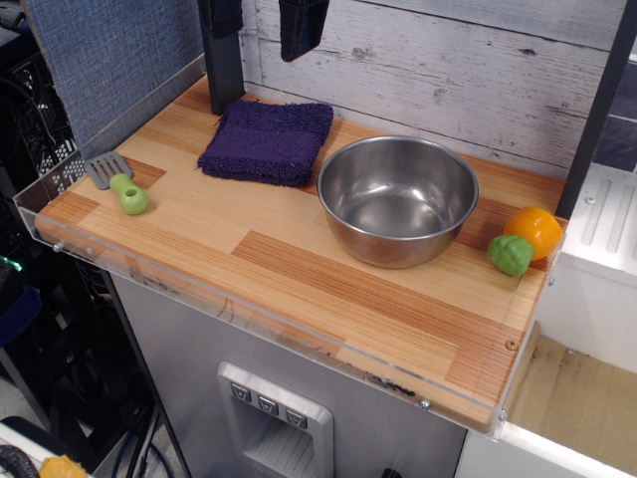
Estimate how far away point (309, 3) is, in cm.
31.2
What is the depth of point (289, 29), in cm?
32.0
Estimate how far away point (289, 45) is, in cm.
32.7
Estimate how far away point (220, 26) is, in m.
0.359
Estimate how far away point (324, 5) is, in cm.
32.7
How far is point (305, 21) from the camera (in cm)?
33.0
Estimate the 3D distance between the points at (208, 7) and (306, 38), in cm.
6.0
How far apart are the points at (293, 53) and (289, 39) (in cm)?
0.8
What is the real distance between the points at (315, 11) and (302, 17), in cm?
2.3
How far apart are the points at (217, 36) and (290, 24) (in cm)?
6.2
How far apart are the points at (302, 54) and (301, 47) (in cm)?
1.1
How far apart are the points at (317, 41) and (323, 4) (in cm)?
2.2
